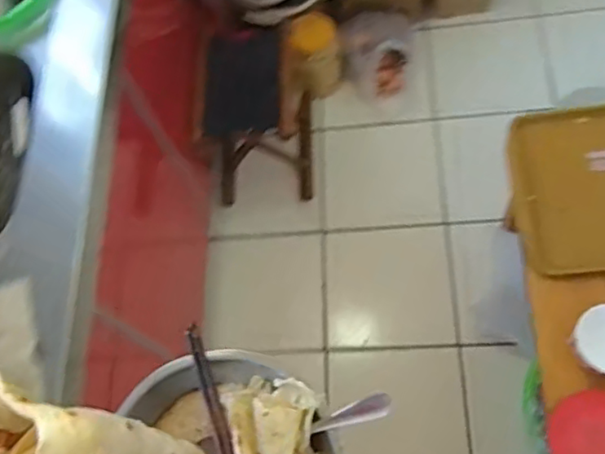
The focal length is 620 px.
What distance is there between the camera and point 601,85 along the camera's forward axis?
5.380 ft

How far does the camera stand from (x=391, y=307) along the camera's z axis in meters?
1.548

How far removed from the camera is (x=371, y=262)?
1.599 metres

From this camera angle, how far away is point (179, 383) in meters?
0.500

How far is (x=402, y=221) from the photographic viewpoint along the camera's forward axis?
63.76 inches

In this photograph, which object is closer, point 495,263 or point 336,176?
point 495,263

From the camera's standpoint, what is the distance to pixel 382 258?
159.5 centimetres

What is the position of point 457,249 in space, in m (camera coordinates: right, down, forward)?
(0.383, 0.060, 1.549)

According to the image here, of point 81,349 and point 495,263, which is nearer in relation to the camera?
point 81,349

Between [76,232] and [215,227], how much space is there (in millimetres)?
898

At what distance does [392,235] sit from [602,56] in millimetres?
717

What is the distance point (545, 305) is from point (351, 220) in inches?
26.13

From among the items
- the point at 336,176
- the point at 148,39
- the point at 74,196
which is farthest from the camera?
the point at 336,176

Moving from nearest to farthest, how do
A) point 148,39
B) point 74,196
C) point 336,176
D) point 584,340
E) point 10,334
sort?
point 10,334, point 74,196, point 584,340, point 148,39, point 336,176

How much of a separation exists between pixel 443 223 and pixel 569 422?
70.2 cm

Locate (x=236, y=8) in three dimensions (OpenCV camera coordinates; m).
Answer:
(-0.181, -0.585, 1.684)

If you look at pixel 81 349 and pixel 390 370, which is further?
pixel 390 370

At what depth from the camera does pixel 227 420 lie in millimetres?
476

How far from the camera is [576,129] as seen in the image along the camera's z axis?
120.2 cm

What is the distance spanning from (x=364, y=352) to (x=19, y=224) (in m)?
0.916

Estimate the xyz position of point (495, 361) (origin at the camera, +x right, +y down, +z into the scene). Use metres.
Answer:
(0.437, 0.309, 1.410)

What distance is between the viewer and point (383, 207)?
1.648 meters

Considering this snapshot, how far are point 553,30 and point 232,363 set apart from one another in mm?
1530
